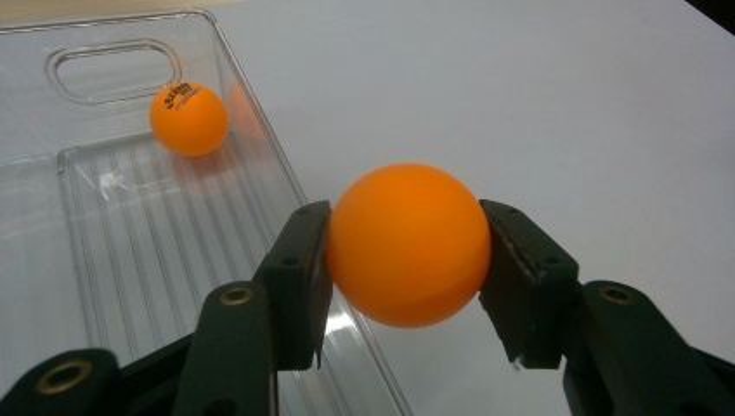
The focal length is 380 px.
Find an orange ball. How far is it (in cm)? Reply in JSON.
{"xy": [188, 117], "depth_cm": 19.2}
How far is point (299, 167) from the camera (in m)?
0.234
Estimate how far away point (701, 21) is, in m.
0.450
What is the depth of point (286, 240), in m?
0.082
